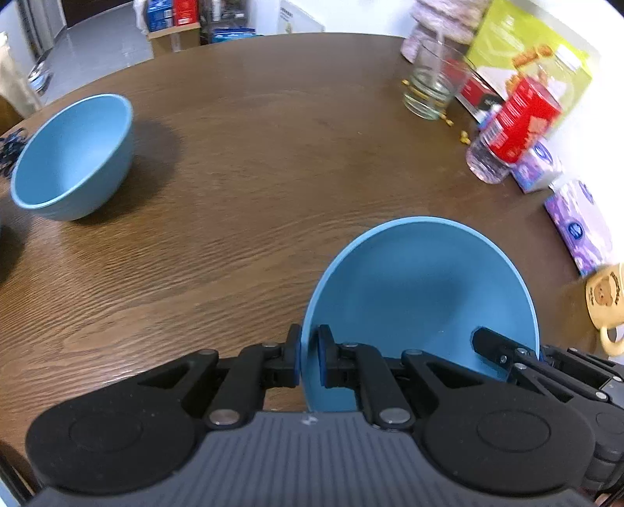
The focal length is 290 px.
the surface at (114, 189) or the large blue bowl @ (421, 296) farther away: surface at (114, 189)
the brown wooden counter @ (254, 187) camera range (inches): 10.9
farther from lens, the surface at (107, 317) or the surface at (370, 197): surface at (370, 197)
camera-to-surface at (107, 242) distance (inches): 9.1
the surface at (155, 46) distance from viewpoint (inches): 45.8
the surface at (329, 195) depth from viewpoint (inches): 11.3
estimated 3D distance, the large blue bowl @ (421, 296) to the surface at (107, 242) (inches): 10.9
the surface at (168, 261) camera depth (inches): 9.3
